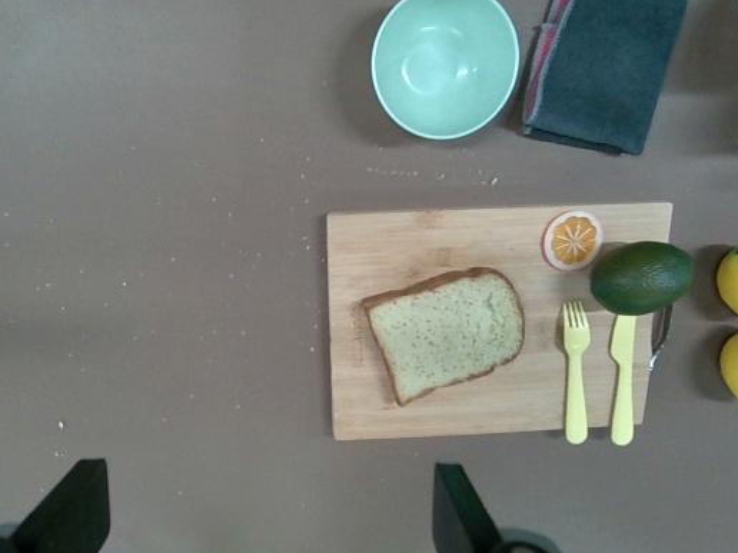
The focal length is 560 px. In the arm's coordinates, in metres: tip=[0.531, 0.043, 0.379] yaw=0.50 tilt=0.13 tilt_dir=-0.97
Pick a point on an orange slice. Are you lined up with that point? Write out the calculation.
Orange slice: pixel (574, 237)
Going straight down, the gripper lands at: (291, 242)
Error right in the image ≈ 0.266 m
Error up in the image ≈ 0.003 m
Image right, in the arm's axes = (cos(yaw), sin(yaw)) = (cos(0.50), sin(0.50)) = (0.878, 0.479)
Image up, in the arm's axes = (-sin(yaw), cos(yaw)) = (-0.479, 0.878)
Move = error right * image right + error up * image up = 0.266 * (0.878, 0.479) + 0.003 * (-0.479, 0.878) = (0.232, 0.130) m
Target = tip + move = (0.531, 0.043) + (0.232, 0.130) = (0.763, 0.173) m
Length of the move = sqrt(0.232^2 + 0.130^2) = 0.266 m
Lined up (within 0.02 m)? 0.266 >= 0.02, so no
